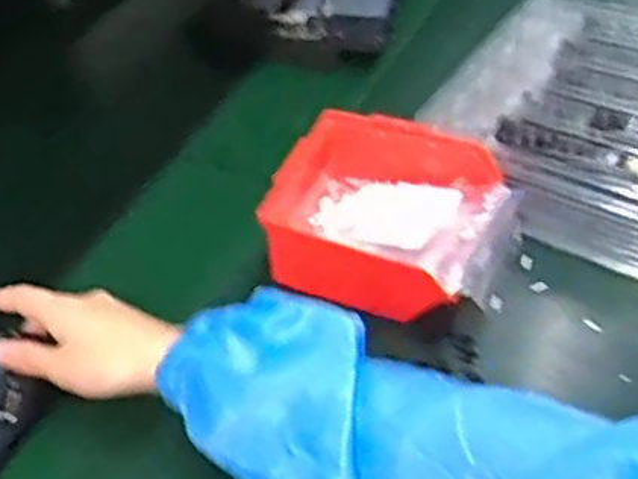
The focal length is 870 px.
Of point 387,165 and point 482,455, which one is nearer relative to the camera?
point 482,455

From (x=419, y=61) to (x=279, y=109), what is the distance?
142 mm

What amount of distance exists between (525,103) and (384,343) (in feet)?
0.69

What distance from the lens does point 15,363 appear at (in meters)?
0.50

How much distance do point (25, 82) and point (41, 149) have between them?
0.224 ft

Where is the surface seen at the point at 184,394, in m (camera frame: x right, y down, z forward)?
(-0.070, 0.080, 0.445)

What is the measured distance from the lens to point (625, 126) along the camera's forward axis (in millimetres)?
608

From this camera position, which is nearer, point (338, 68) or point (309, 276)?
point (309, 276)

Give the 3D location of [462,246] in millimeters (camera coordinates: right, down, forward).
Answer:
(90, 5, 555)

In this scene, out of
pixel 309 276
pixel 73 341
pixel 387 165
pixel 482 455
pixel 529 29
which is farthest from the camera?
pixel 529 29

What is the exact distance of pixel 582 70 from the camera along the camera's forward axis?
2.168ft

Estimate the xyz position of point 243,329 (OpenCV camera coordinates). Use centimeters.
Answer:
(-3.9, 4.6, 44.6)

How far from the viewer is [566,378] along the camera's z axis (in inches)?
21.55

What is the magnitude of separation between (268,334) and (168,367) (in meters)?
0.06

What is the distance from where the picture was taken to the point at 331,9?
0.80 meters

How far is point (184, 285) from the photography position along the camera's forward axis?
643 mm

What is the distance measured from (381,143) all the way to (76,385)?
10.68 inches

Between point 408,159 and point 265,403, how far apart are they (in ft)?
0.86

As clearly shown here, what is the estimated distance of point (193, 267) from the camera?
2.101 ft

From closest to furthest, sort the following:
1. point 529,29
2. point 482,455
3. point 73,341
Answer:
point 482,455 < point 73,341 < point 529,29

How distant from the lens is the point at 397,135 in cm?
61.1

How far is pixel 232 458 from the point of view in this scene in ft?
1.41
